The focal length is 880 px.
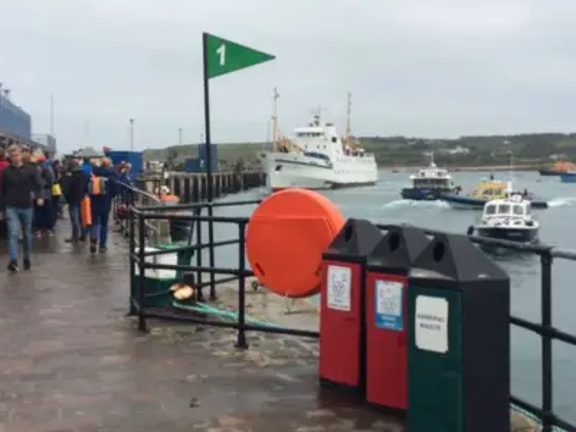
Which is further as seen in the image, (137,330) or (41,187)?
(41,187)

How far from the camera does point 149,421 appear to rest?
18.0 ft

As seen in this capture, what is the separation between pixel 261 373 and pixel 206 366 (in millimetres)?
486

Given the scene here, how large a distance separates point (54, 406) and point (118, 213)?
1371cm

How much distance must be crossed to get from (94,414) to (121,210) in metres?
12.7

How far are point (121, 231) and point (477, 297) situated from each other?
15.9 m

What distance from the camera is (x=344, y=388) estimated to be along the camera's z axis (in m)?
5.94

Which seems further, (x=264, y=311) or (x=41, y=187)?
(x=41, y=187)

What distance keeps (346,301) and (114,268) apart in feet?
25.9

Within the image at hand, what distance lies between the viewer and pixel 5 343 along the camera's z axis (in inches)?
306

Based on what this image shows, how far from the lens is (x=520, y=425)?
5.48m

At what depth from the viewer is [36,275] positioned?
40.3ft

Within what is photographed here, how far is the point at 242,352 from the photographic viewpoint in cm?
737

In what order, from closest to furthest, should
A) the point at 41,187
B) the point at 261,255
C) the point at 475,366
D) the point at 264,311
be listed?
1. the point at 475,366
2. the point at 261,255
3. the point at 264,311
4. the point at 41,187

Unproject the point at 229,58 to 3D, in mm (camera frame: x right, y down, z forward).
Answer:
(-618, -1671, 9343)

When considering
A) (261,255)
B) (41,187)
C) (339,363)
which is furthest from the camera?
(41,187)

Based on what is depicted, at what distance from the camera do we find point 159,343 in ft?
25.3

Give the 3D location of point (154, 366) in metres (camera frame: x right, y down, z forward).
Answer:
(-1.04, 1.18, 6.88)

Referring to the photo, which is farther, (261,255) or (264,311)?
(264,311)

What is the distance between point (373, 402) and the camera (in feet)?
18.5

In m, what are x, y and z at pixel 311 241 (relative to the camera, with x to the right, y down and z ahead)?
(0.18, 0.19, 6.80)

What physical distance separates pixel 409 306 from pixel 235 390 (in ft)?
5.70

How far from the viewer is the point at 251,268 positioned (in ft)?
24.4
